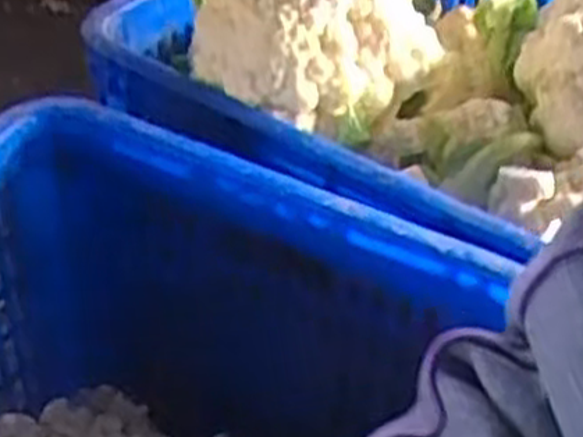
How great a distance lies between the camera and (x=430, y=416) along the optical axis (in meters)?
0.320

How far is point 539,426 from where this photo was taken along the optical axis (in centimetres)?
29.1

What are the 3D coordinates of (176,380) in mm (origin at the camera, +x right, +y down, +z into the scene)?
(-82, 115, 756)

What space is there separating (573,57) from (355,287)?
0.769 ft

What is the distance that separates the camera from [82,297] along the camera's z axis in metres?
0.744

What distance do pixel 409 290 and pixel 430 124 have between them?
16.6cm

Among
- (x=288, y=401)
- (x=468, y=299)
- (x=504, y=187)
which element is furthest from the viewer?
(x=288, y=401)

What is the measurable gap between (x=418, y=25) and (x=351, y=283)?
0.657 ft

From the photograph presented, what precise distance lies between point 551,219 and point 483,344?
34.8cm

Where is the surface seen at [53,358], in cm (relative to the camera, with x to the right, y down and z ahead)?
(-17.3, 10.2, 78.0)

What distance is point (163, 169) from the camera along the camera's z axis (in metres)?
0.645

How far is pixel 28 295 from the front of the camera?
0.734 m

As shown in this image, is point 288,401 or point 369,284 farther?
point 288,401

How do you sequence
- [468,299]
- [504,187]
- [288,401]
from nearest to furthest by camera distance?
1. [468,299]
2. [504,187]
3. [288,401]

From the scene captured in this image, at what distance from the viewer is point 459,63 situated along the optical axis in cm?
79.8

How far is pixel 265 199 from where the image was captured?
0.620 meters

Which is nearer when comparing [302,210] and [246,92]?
[302,210]

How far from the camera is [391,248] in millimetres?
591

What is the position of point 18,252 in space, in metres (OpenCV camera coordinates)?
(-0.179, 0.022, 0.705)

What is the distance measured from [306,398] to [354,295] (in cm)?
11.6

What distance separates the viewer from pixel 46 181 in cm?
67.2

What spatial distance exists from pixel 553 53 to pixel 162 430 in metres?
0.394

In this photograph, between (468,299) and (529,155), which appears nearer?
(468,299)
